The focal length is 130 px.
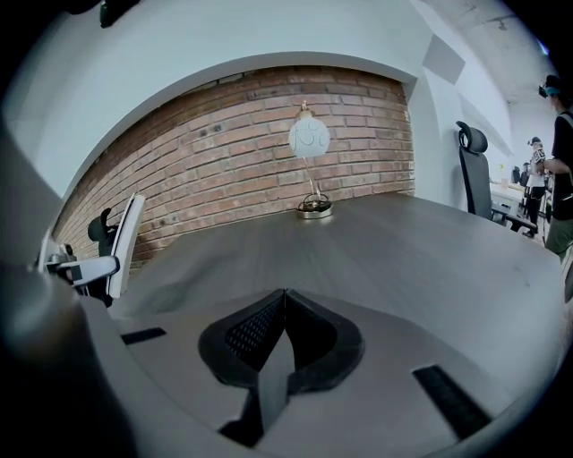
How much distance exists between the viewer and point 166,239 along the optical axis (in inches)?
24.34

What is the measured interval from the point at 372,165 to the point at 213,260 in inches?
31.16

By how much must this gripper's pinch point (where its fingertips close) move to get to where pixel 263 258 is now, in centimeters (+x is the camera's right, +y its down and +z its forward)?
(-5.0, 1.9, 19.7)

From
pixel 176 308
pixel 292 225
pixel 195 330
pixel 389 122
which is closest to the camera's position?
pixel 195 330

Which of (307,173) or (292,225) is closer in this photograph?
(292,225)

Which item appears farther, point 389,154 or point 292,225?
point 389,154

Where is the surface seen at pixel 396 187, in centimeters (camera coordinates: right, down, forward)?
(62.2, -22.7, 64.8)

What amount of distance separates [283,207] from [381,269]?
1.628 feet

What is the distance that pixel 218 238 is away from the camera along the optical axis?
1.548 ft

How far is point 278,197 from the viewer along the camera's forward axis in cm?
61.2

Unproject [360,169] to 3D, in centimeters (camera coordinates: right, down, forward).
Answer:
(35.8, -28.5, 60.0)

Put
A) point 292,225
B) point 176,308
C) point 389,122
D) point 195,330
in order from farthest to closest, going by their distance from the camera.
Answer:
point 389,122 → point 292,225 → point 176,308 → point 195,330

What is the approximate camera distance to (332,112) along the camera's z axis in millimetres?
498

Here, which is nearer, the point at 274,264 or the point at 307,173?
the point at 274,264

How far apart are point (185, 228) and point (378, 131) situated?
1122 mm

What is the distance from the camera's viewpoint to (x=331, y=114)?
0.50 meters

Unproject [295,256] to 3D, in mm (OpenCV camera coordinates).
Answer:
(16, 64, 288)

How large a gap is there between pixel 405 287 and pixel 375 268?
0.192 ft

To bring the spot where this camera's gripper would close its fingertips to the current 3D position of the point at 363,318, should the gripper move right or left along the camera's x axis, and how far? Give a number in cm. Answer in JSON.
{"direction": "right", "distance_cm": 9.9}

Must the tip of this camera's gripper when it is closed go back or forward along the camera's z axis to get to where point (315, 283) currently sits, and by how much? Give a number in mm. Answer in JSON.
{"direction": "forward", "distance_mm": 100}

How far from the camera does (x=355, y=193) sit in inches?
25.21

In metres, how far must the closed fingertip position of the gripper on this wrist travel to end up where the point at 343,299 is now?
0.11

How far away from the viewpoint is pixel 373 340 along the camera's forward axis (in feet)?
0.37

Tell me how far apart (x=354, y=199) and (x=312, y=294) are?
1.906 feet

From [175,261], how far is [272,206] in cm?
44.6

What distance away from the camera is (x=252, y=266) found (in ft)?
0.92

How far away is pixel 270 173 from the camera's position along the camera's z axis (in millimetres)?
572
